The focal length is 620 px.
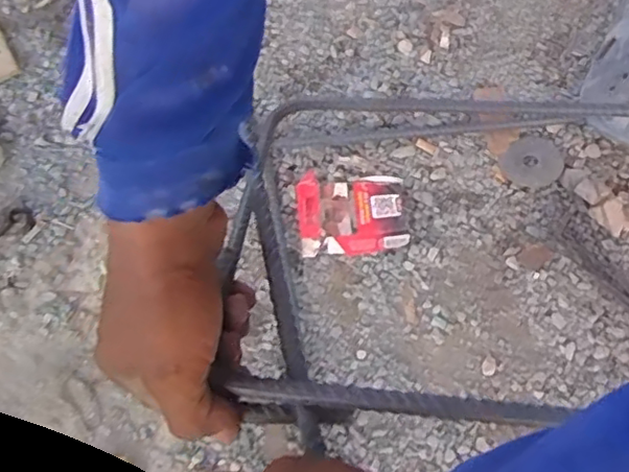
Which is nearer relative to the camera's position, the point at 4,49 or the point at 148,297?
the point at 148,297

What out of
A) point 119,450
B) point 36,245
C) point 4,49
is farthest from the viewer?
point 4,49

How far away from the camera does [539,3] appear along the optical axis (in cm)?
73.7

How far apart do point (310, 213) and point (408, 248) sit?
10.5cm

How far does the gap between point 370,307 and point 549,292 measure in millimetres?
177

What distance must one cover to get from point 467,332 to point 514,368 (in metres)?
0.052

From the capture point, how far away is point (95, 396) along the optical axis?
1.970 ft

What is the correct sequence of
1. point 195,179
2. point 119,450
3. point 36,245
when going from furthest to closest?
point 36,245, point 119,450, point 195,179

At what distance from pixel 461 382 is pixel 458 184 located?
0.201 meters

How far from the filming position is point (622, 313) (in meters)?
0.610

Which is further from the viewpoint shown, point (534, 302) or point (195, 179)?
point (534, 302)

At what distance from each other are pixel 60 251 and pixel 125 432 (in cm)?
18.7

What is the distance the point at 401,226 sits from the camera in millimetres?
641

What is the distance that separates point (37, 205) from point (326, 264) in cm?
30.2

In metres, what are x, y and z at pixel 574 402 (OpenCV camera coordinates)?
(0.238, 0.149, 0.587)

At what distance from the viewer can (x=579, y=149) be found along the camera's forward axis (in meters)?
0.662

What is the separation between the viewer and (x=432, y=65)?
70.2 cm

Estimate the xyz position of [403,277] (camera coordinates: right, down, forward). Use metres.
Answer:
(0.090, 0.038, 0.630)

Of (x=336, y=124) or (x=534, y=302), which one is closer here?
(x=534, y=302)

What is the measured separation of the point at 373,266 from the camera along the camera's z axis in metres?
0.634

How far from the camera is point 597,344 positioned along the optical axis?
1.983 ft

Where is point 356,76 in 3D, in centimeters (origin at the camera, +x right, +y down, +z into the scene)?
(5.0, -18.6, 70.5)

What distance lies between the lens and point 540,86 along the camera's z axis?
27.42 inches
